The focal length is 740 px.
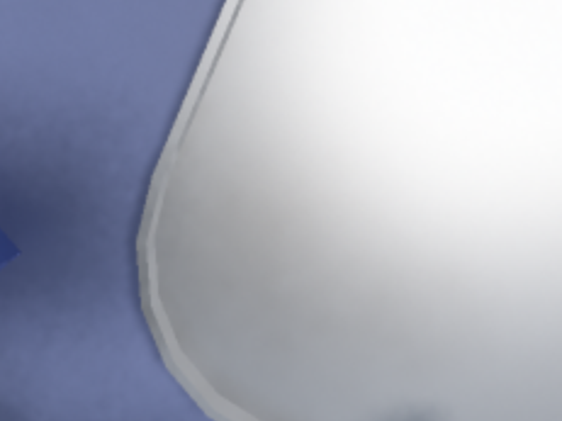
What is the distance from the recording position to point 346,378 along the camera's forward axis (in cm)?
16.5

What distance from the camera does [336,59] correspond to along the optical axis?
157 millimetres

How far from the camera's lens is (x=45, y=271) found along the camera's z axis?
0.166 meters

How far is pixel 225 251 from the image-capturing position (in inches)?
6.37

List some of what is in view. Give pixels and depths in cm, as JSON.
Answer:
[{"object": "tray", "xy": [560, 203], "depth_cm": 16.0}]

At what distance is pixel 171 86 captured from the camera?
0.161 metres
